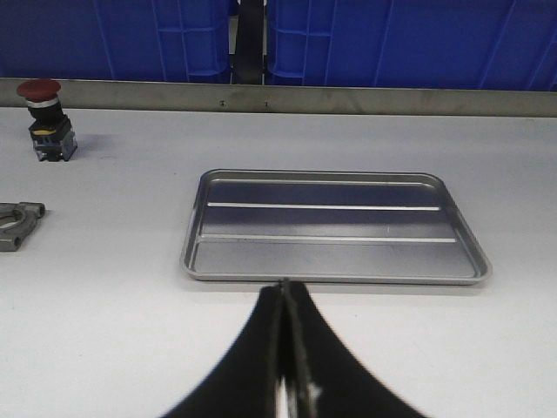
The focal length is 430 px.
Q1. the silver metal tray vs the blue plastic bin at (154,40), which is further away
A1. The blue plastic bin

